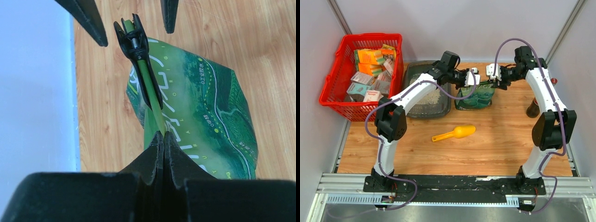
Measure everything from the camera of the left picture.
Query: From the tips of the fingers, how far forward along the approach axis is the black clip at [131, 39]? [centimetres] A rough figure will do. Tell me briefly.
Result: Something like 7 cm.
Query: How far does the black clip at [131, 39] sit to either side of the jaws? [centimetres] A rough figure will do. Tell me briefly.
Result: 3 cm to the left.
